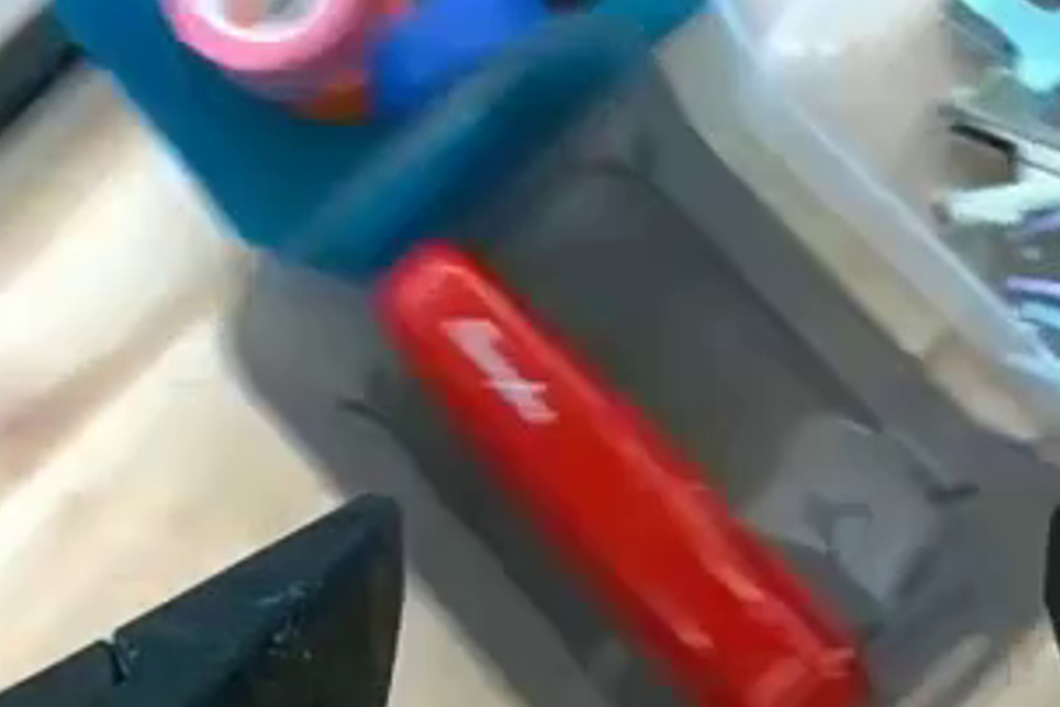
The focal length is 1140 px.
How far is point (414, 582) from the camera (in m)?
0.36
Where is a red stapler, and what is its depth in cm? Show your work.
Pixel: (617, 505)
Edges: (561, 554), (681, 452)
Size in pixels = sqrt((681 - 561)^2 + (554 - 452)^2) = 157 px
Real size ≈ 4.1 cm
Distance = focal length * real size / size in pixels = 1140 * 4.1 / 157 = 29.8 cm
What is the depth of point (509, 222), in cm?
37.1
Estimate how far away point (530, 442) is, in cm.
29.3
